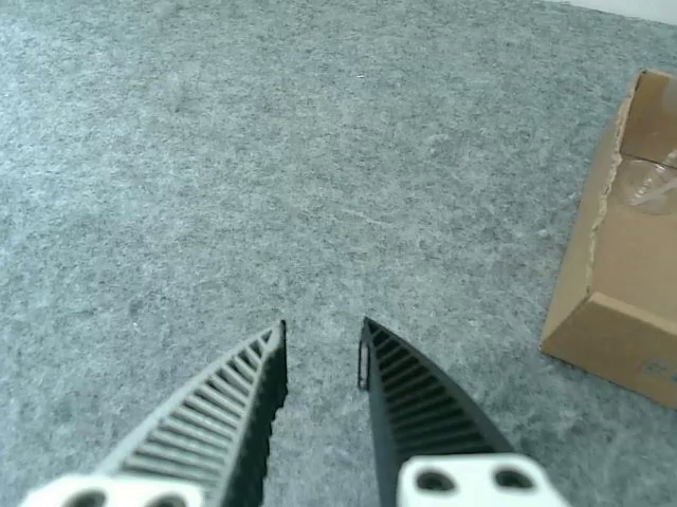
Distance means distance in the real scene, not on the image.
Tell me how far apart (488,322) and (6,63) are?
30.1 cm

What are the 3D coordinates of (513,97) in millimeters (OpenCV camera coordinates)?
(104, -94, 280)

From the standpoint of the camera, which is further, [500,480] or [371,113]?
[371,113]

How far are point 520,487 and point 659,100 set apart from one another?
0.790 ft

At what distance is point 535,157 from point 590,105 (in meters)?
0.067

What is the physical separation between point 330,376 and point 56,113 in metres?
0.205

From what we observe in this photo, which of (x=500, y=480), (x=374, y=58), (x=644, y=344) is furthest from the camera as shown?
(x=374, y=58)

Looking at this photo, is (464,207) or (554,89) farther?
(554,89)

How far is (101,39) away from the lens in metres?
0.287

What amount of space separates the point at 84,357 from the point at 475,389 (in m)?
0.160

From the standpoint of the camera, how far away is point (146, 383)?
7.54 inches

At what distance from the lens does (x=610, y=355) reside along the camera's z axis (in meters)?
0.183

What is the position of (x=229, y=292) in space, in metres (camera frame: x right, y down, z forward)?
(-0.047, 0.015, 0.209)

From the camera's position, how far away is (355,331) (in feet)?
0.661

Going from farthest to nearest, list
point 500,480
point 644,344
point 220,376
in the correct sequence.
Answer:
point 644,344 > point 220,376 > point 500,480

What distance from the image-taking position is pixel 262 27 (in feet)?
0.959

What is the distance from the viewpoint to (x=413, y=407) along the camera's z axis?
0.099m

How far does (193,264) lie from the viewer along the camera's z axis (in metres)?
0.215

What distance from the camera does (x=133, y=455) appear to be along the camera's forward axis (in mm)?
83

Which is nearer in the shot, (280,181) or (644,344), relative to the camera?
(644,344)

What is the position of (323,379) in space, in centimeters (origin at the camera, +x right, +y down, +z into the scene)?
(-0.5, 4.9, 19.2)

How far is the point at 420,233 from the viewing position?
0.225 m

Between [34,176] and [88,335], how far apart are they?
93 millimetres
